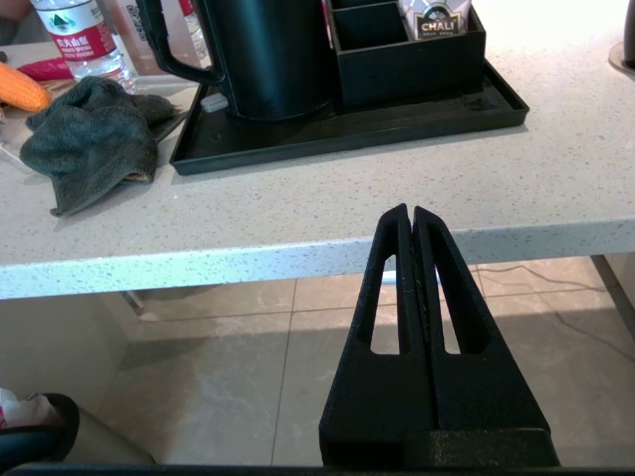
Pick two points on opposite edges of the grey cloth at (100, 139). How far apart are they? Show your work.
Real size ≈ 14.9 cm
Edges: (41, 173), (168, 101)
Apparent size = √((168 - 41)² + (173 - 101)²) = 146 px
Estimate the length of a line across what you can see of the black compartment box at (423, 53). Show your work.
Real size ≈ 16.4 cm
Edges: (335, 53), (483, 53)
Apparent size = 483 - 335 = 148 px
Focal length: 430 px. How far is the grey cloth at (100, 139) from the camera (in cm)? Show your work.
Depth = focal length × real size / apparent size = 430 × 14.9 / 146 = 43.9 cm
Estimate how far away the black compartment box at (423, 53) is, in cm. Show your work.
Depth = focal length × real size / apparent size = 430 × 16.4 / 148 = 47.6 cm
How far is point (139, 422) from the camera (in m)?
1.159
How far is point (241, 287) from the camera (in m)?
1.467
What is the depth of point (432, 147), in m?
0.423
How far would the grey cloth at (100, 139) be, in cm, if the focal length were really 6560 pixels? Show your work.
Depth = focal length × real size / apparent size = 6560 × 14.9 / 146 = 669.5 cm
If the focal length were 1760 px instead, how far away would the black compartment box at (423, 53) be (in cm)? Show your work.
Depth = focal length × real size / apparent size = 1760 × 16.4 / 148 = 195.0 cm
